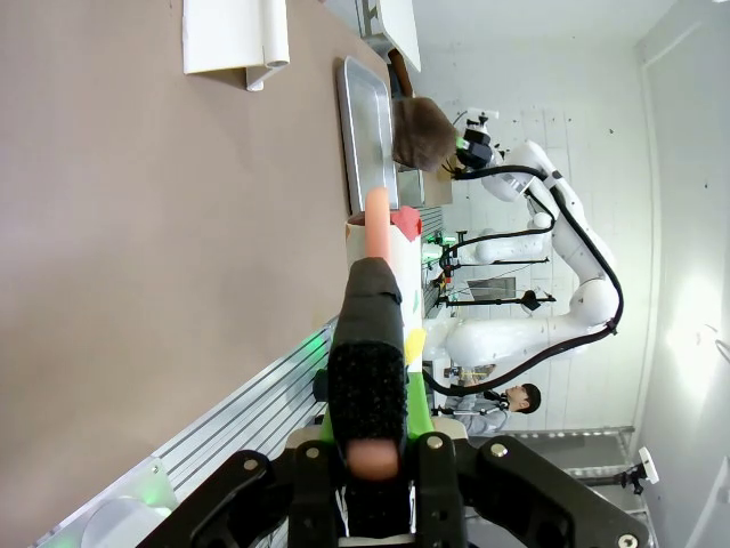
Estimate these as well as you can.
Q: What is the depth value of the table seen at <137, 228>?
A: 31.4 cm.
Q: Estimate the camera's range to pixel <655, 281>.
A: 337.2 cm.
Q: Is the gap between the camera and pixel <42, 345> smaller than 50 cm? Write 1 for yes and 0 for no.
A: 1
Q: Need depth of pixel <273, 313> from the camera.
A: 53.1 cm.
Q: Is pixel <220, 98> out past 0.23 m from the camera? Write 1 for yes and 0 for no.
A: 1
